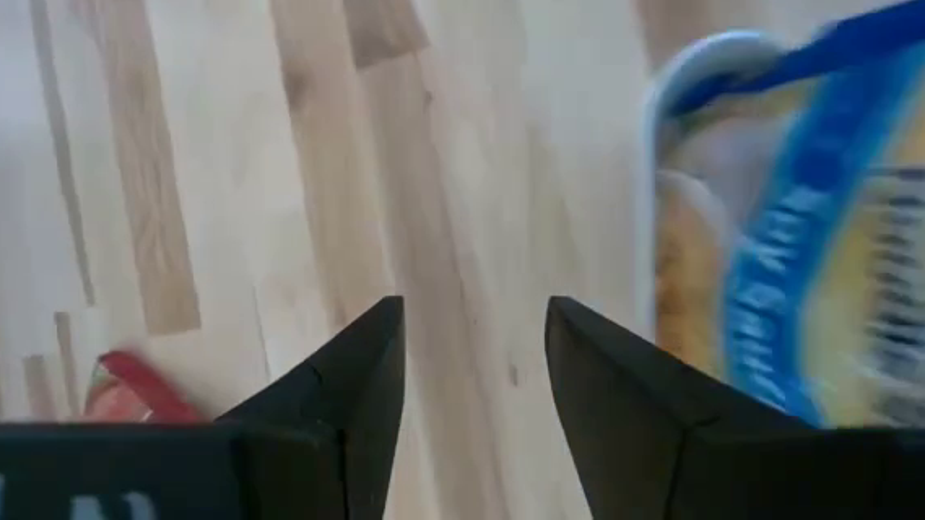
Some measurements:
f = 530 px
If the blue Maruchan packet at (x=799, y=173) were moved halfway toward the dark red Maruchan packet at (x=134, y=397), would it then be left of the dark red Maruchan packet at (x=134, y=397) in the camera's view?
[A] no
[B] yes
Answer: A
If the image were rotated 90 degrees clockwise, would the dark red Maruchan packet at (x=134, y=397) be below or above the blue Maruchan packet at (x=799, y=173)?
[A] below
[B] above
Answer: B
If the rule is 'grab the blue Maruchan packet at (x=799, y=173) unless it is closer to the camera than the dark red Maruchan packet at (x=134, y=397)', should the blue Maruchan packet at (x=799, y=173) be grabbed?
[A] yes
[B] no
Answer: B
